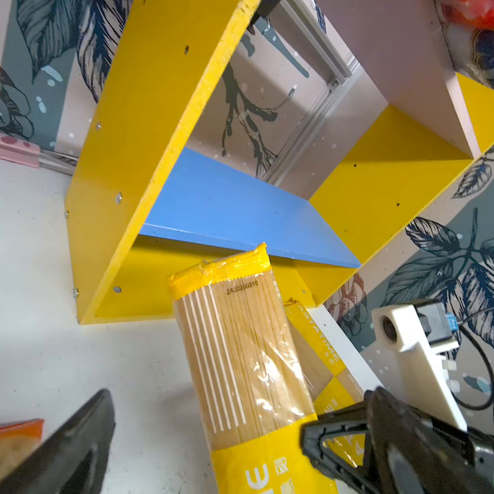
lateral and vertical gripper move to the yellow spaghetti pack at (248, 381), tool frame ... right: 1 centimeter; down: 9 centimeters
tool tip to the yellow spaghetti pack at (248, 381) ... 12 centimeters
